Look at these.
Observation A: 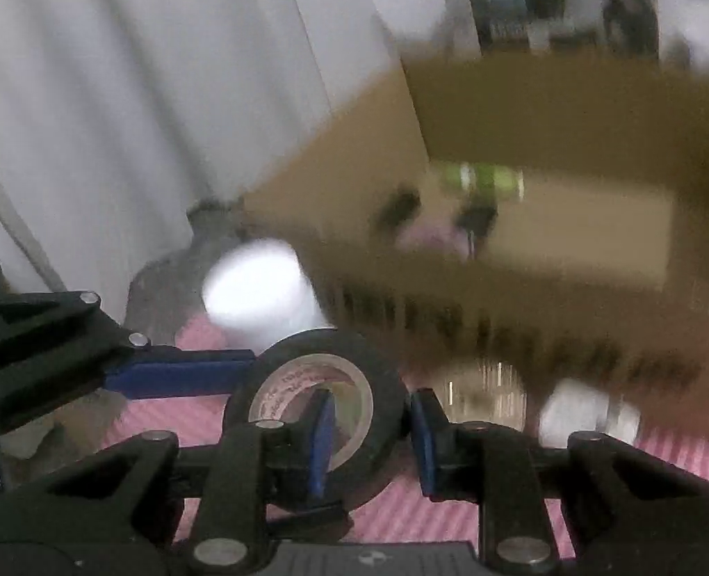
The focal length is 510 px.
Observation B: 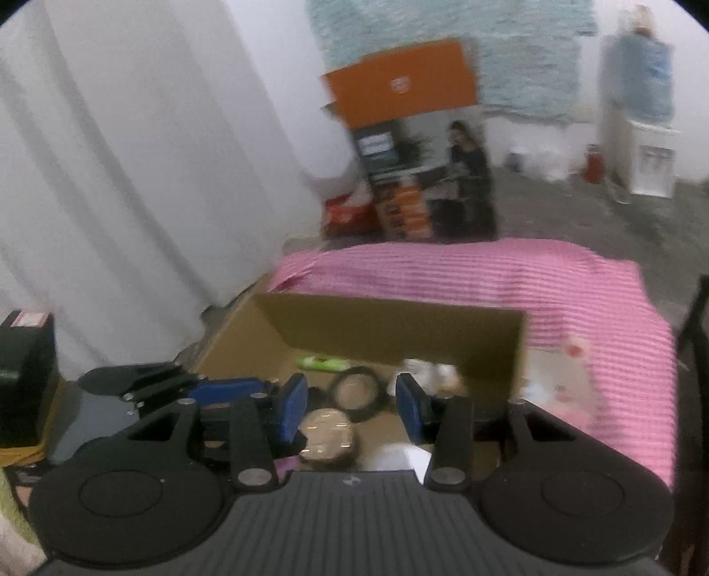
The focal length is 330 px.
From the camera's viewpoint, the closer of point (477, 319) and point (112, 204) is point (477, 319).
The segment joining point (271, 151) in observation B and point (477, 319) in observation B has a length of 1.26 m.
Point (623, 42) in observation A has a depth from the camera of 0.95 m.
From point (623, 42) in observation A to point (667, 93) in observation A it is 0.84 m.
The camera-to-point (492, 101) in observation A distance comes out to 0.39 m.
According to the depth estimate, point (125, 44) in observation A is 1.04 m from the camera.
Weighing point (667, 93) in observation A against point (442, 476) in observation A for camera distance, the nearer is point (442, 476) in observation A.
